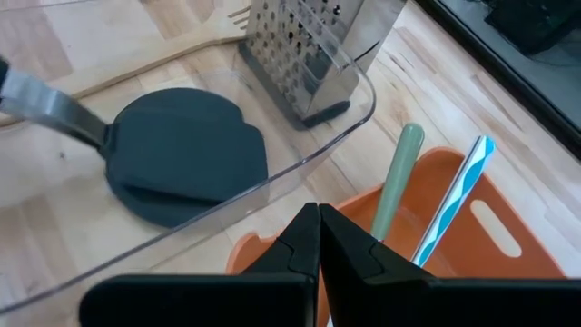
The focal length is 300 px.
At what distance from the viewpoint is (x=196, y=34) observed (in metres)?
0.318

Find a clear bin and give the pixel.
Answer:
(300, 163)

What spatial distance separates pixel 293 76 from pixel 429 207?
0.168 metres

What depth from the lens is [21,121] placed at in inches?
9.01

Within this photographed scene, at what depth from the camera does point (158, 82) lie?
0.279m

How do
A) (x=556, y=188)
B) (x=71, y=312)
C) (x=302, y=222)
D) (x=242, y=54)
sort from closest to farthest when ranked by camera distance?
(x=302, y=222)
(x=71, y=312)
(x=242, y=54)
(x=556, y=188)

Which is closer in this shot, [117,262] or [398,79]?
[117,262]

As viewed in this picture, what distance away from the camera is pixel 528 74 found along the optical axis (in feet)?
7.277

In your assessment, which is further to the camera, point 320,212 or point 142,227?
point 142,227

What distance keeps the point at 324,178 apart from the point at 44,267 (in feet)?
0.714

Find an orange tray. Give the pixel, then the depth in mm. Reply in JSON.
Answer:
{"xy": [508, 245], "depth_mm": 224}

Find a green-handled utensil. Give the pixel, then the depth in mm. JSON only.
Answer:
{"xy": [398, 177], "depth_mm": 220}

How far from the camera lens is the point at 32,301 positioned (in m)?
0.110

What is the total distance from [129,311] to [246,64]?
308mm

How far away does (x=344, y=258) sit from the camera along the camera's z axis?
68 millimetres

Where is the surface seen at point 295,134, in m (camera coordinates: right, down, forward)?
(0.005, -0.029, 0.291)

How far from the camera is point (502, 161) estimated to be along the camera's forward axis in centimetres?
35.6

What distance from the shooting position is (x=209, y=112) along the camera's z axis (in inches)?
10.33

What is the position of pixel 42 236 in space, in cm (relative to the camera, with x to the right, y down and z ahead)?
(-16.8, 4.8, 19.7)

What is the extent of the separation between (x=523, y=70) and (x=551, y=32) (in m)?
0.333
